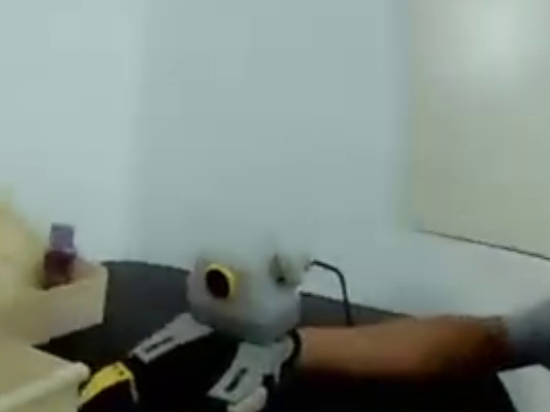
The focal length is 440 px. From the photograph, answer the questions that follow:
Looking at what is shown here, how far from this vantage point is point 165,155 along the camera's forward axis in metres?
0.847

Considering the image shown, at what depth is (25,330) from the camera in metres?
0.336

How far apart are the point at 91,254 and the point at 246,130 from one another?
37.4 cm

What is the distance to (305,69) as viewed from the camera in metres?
0.787

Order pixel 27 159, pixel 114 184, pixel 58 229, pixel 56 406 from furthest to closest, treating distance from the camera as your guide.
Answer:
pixel 114 184 → pixel 27 159 → pixel 58 229 → pixel 56 406

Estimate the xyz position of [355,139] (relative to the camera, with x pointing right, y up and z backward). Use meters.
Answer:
(0.147, 0.121, -0.773)

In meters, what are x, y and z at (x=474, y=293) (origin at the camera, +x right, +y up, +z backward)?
(0.371, -0.137, -0.724)

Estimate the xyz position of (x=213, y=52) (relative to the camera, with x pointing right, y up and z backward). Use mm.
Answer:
(-106, 304, -820)

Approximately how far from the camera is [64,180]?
66.1cm

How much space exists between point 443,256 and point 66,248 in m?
0.612

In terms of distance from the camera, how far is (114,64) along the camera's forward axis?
2.474 feet

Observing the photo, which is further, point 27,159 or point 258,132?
point 258,132

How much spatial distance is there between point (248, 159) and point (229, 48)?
223mm

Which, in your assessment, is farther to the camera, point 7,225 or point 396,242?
point 396,242

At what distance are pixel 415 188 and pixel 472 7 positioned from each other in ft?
1.255

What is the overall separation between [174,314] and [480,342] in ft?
1.244

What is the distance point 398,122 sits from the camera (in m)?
0.755

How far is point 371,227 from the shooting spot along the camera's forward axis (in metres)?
0.770

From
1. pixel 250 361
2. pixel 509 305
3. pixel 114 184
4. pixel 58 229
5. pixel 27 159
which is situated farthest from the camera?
pixel 114 184

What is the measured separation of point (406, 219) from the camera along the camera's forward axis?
0.756m

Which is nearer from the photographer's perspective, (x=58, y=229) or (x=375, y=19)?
(x=58, y=229)

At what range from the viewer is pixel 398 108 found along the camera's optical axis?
75.5cm

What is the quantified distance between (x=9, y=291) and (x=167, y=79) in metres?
0.577
